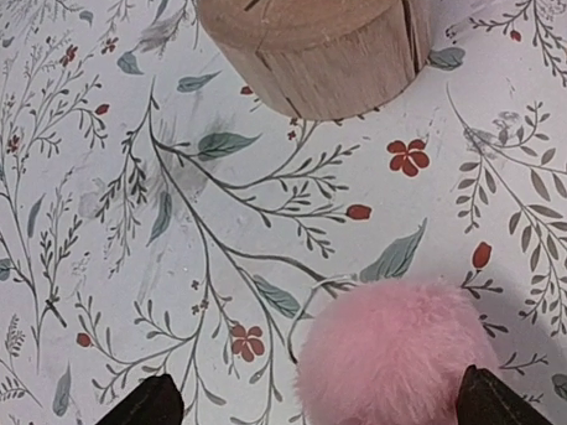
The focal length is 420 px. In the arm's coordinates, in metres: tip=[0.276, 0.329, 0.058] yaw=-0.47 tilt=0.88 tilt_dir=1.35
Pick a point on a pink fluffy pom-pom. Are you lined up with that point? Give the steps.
Pink fluffy pom-pom: pixel (390, 372)
Going straight down, the gripper lands at: (328, 394)
Gap right in the image ≈ 0.017 m
Gap up in the image ≈ 0.005 m
Image right, in the arm's axes = (cos(yaw), sin(yaw)) = (cos(-0.47), sin(-0.47)) = (0.892, -0.453)
Image up, in the arm's axes = (-sin(yaw), cos(yaw)) = (0.453, 0.892)
Move = gap right × image right + gap up × image up = 0.017 × (0.892, -0.453) + 0.005 × (0.453, 0.892) = (0.017, -0.003) m
Goal = tip + move = (0.276, 0.329) + (0.017, -0.003) = (0.293, 0.326) m
Distance to move = √(0.017² + (-0.003)²) = 0.017 m
Lined up (within 0.02 m)? 0.017 < 0.02, so yes
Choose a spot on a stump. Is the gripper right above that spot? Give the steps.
Stump: pixel (316, 5)
Going straight down, the gripper lands at: (328, 394)
Gap right in the image ≈ 0.005 m (as if seen from straight overhead; perspective puts the point's pixel left of the landing spot)
Gap up in the image ≈ 0.123 m
Image right, in the arm's axes = (cos(yaw), sin(yaw)) = (cos(-0.47), sin(-0.47)) = (0.892, -0.453)
Image up, in the arm's axes = (-sin(yaw), cos(yaw)) = (0.453, 0.892)
Move = gap right × image right + gap up × image up = 0.005 × (0.892, -0.453) + 0.123 × (0.453, 0.892) = (0.060, 0.107) m
Goal = tip + move = (0.276, 0.329) + (0.060, 0.107) = (0.336, 0.436) m
Distance to move = √(0.060² + 0.107²) = 0.123 m
Lined up (within 0.02 m)? 0.123 ≥ 0.02, so no
